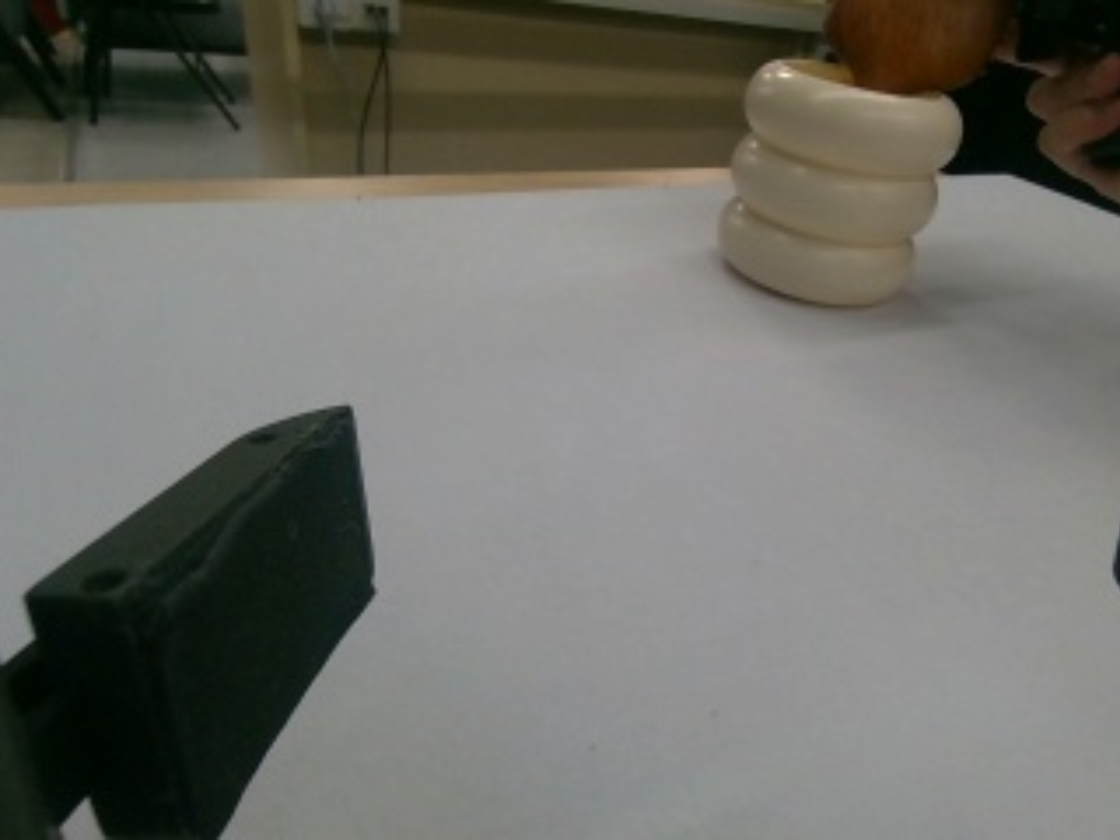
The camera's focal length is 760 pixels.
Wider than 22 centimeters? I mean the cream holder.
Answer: no
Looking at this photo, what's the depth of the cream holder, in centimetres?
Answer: 33.2 centimeters
